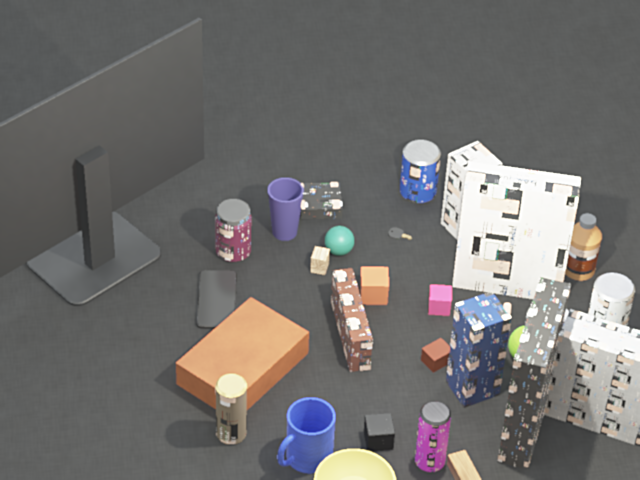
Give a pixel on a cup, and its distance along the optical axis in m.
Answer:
(285, 207), 3.426 m

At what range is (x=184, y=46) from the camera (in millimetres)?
3285

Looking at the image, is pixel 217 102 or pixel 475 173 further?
pixel 217 102

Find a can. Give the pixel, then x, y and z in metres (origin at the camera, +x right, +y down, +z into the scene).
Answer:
(231, 408), at (-0.151, 0.288, 3.063)

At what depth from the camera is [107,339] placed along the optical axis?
3.302 metres

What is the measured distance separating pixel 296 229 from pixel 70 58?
72.9 cm

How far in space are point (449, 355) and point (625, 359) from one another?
1.091ft

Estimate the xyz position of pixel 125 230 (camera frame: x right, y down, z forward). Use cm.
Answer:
(-37.9, -1.9, 349.3)

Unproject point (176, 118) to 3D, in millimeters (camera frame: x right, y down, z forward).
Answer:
(-271, -230, 3385)

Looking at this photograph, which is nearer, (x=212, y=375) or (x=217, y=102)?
(x=212, y=375)

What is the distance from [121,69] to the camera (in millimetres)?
3194

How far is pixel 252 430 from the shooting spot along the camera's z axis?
3159 mm

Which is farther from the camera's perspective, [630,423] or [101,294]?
[101,294]

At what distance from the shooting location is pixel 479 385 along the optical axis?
10.450 feet

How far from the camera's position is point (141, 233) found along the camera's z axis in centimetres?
348.9

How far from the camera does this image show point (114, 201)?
11.117 ft

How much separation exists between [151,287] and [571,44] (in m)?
1.171

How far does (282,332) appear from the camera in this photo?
10.656 feet

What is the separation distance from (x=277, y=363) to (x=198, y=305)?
239mm
